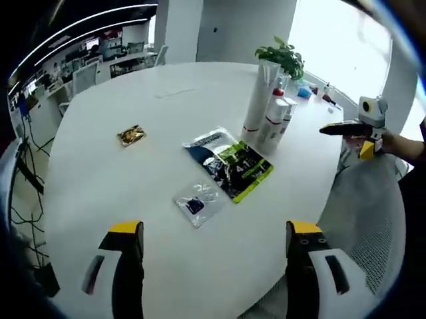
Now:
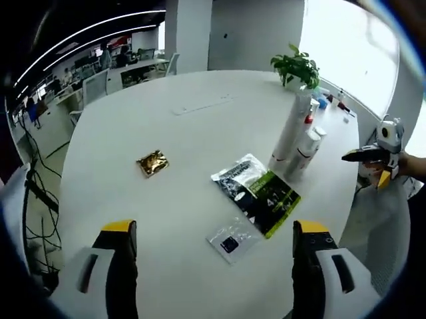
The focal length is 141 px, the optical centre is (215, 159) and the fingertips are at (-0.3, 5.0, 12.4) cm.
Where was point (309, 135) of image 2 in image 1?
[277, 102]
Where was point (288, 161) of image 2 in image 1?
[258, 130]
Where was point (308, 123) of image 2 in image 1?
[278, 95]
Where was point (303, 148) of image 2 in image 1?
[271, 115]
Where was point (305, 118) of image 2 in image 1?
[274, 90]
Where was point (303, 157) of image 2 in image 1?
[272, 124]
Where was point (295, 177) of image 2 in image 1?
[267, 147]
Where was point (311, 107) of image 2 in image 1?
[281, 80]
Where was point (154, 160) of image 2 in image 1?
[133, 133]
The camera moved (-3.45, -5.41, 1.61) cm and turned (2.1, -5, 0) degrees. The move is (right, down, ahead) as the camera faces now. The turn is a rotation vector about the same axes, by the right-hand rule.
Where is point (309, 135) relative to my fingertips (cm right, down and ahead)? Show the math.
Same point in image 1: (277, 102)
Lens distortion: too large to triangulate
Depth by eye: about 20.7 cm
Right of the camera: about 16.7 cm
Down from the camera: about -4.3 cm
From the fingertips = (right, down, depth) - fingertips = (16.7, -4.3, 20.7) - (-0.3, 5.0, 12.4) = (17.0, -9.3, 8.3) cm
Between the fingers? no
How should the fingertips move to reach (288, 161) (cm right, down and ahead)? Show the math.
Same point in image 1: (258, 130)
Lens distortion: small
With the camera's turn undone = (258, 130) rotated by (-2.1, 5, 0) degrees = (271, 135)
Parallax in y = 135 - 161 = -26 px
Pixels from centre = 135 - 159 = -24 px
Depth = (focal length * move down - pixels from centre * move ahead) / parallax = (141 * (-5.41) - (-24) * 1.61) / (-26) = (-762.81 - (-38.64)) / (-26) = -724.17 / (-26) = 27.9 cm
Right of the camera: about 16.0 cm
Down from the camera: about 0.4 cm
From the fingertips = (right, down, depth) - fingertips = (16.0, 0.4, 27.9) - (-0.3, 5.0, 12.4) = (16.3, -4.6, 15.5) cm
Between the fingers? no
